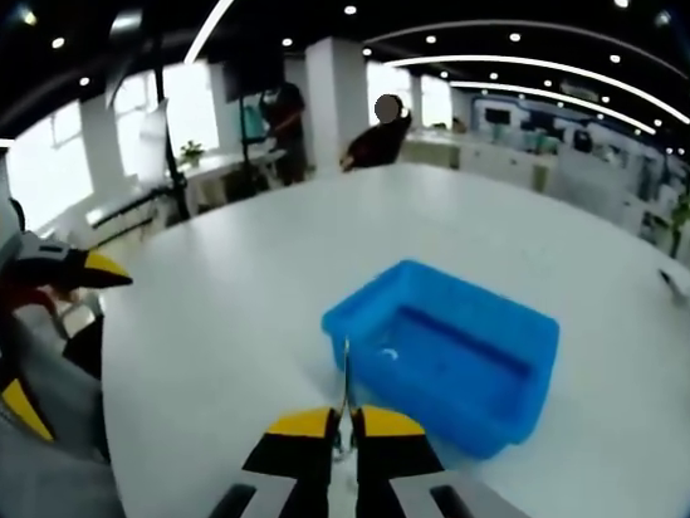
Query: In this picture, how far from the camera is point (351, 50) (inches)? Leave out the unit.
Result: 124
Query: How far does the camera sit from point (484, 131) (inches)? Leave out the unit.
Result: 173
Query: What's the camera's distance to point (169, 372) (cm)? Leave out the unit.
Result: 21
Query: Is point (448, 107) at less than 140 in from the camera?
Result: no
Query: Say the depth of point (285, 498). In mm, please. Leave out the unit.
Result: 41
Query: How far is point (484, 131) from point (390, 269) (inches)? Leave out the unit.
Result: 221
